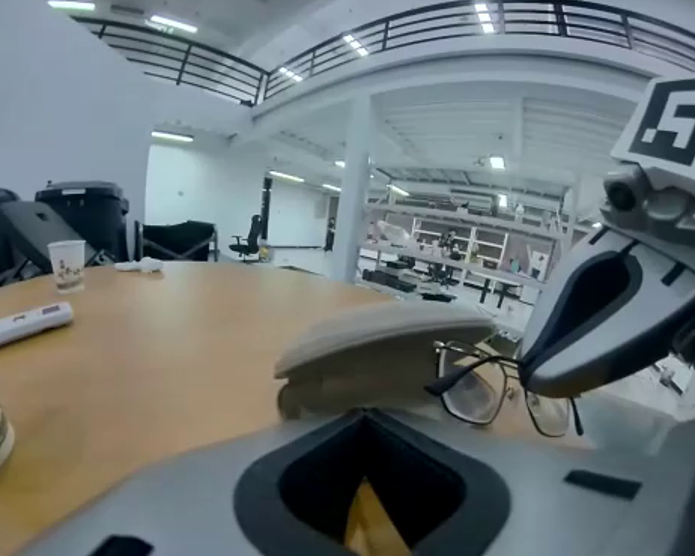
Which sits further from the lens, pixel (388,128) or pixel (482,114)?
a: pixel (388,128) b: pixel (482,114)
a
Does pixel (333,95) sit beyond the 1 meter mark from the camera?
a: No b: Yes
b
distance from pixel (500,161) to pixel (333,95)?
a: 1.16 meters b: 2.35 meters c: 0.81 meters d: 1.65 meters
b
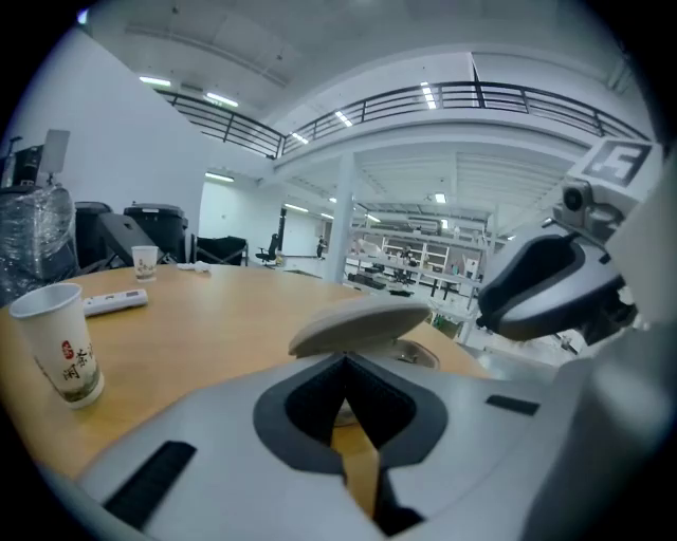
Which sits further from the lens, pixel (299,134) or pixel (284,127)?
a: pixel (299,134) b: pixel (284,127)
b
Does pixel (197,314) sit beyond the 0.1 meters mark from the camera?
a: Yes b: No
a
distance from pixel (298,205) to pixel (267,284)?
a: 5.17 meters b: 7.35 meters
a
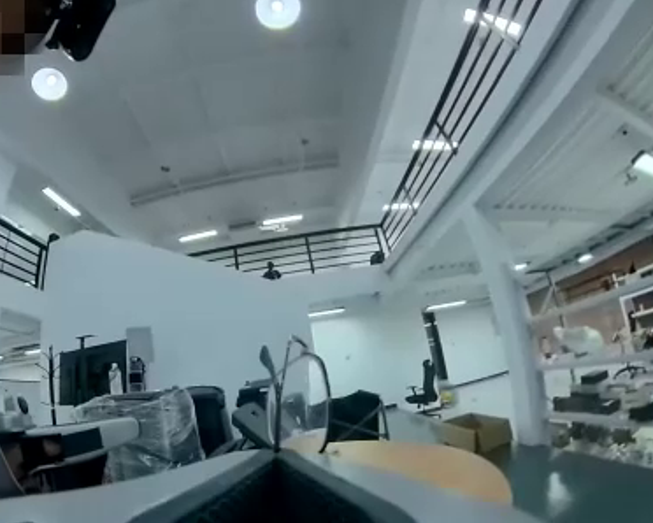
Which sits further from the lens, pixel (202,246) or pixel (243,183)?
a: pixel (202,246) b: pixel (243,183)
a
Does pixel (46,223) sit beyond the 1.8 meters mark from the camera?
a: No b: Yes
b
distance from pixel (151,260) to pixel (272,330)?
a: 1.86 meters b: 2.86 meters c: 4.40 meters d: 1.21 meters
a
